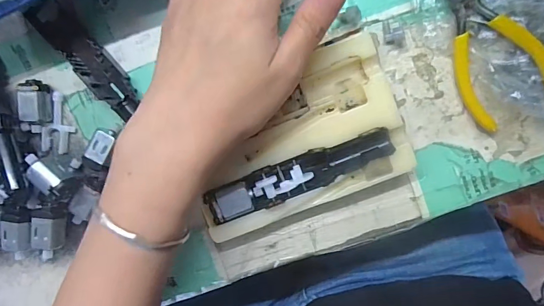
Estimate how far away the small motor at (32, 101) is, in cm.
25.1
